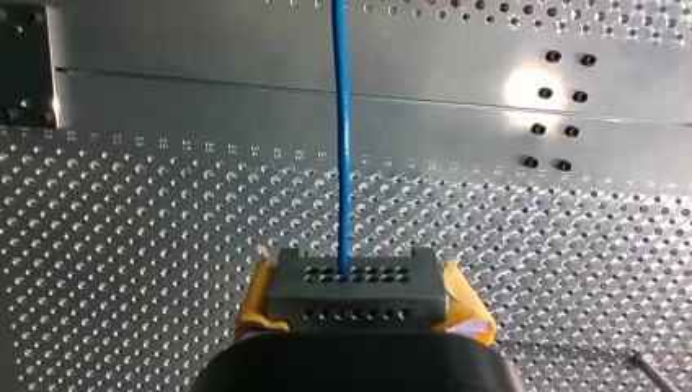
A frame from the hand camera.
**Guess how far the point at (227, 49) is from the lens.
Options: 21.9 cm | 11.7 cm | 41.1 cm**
41.1 cm

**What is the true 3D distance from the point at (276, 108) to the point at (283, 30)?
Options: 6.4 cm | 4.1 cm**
6.4 cm

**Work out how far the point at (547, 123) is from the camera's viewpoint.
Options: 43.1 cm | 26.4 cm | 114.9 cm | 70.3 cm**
43.1 cm

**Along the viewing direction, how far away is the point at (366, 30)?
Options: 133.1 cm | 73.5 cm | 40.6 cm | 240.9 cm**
40.6 cm

